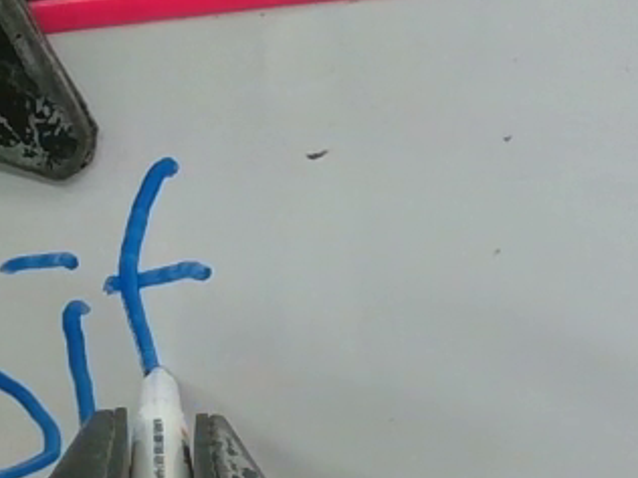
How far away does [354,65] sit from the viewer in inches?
6.70

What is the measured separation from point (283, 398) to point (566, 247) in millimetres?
66

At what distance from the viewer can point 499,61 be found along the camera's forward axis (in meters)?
0.17

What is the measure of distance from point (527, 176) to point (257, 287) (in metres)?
0.06

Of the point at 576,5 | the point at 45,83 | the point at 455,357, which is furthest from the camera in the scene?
the point at 455,357

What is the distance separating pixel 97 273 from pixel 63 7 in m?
0.05

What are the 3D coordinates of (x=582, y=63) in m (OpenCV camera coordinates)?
(0.049, -0.033, 0.177)

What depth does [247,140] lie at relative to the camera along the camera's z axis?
0.563ft

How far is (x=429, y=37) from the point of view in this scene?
171mm

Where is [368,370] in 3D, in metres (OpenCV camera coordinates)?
(0.010, 0.028, 0.192)

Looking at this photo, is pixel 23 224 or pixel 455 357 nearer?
pixel 23 224

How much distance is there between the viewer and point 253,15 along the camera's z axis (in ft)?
0.54

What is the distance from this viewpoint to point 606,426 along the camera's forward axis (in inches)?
8.06

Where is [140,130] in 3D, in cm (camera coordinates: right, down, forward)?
(-3.5, -2.1, 16.8)

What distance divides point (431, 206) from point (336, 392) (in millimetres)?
45

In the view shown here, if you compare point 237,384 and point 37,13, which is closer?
point 37,13

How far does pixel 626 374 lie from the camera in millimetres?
201

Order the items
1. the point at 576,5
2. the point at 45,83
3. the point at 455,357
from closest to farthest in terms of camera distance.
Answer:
the point at 45,83, the point at 576,5, the point at 455,357

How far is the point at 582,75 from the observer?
0.583 ft

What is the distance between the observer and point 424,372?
0.19 metres

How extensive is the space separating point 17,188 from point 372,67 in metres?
0.07

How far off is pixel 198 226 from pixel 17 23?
2.11 inches
